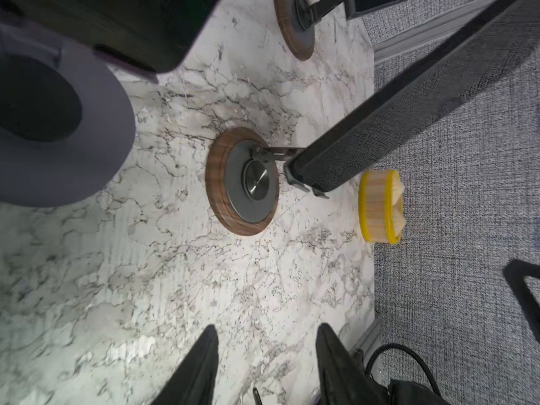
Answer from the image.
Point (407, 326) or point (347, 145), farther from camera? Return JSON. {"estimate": "point (407, 326)"}
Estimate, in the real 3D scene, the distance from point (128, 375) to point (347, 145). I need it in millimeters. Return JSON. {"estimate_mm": 182}
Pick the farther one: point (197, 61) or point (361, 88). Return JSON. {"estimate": "point (361, 88)"}
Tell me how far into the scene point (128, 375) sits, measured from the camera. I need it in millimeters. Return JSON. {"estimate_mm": 128}
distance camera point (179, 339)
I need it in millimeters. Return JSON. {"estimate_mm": 154}
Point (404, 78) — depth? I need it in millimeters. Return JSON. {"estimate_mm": 120}
